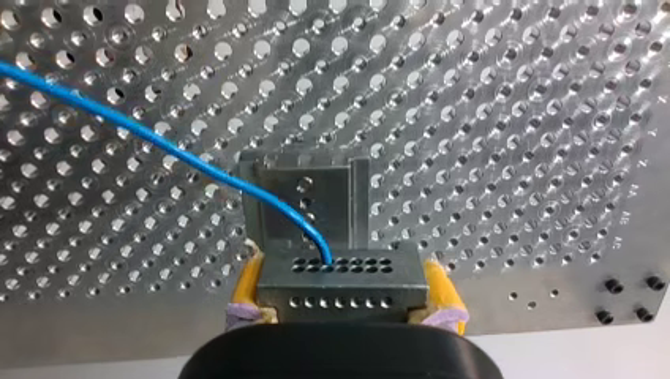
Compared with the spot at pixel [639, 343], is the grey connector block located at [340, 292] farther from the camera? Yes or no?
No.

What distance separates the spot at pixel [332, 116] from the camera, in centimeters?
26.6

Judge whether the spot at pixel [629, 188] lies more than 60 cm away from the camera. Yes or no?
No.

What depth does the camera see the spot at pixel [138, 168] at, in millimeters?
276

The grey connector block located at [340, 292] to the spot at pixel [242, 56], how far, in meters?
0.159

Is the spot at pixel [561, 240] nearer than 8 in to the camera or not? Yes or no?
No.

